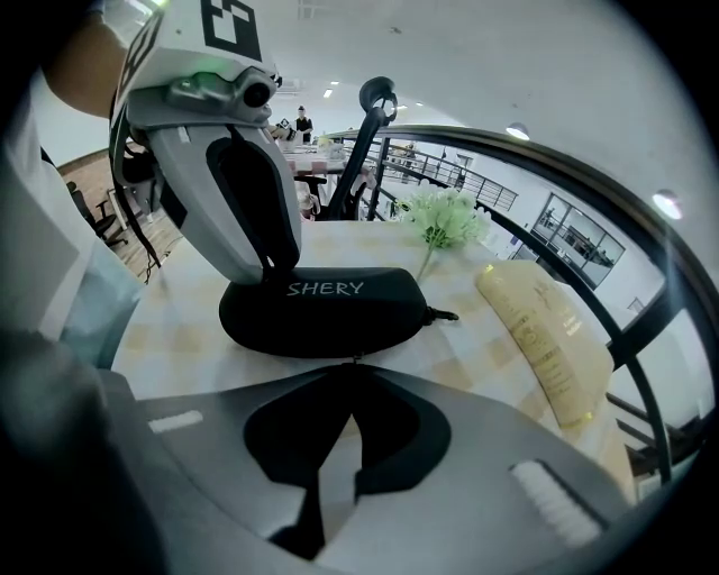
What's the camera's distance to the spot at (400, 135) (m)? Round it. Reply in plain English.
The distance from the camera to the spot at (400, 135) is 0.70 m.
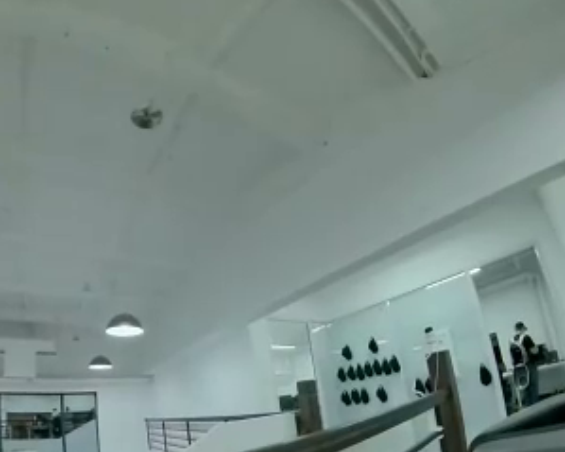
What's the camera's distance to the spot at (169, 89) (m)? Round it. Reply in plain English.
The distance from the camera to the spot at (169, 89) is 2.27 m.
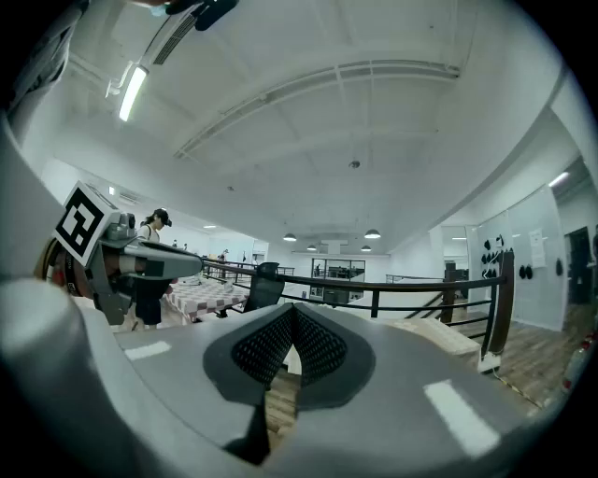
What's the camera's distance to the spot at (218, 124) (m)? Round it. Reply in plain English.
The distance from the camera to the spot at (218, 124) is 1.96 m.
